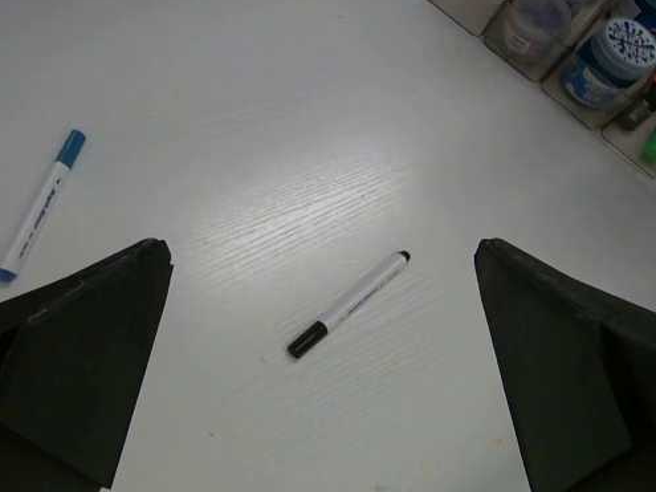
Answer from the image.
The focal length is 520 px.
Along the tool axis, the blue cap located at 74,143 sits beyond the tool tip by 19.5 cm.
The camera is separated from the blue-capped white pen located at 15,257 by 35.3 cm.
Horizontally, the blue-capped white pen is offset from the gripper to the left.
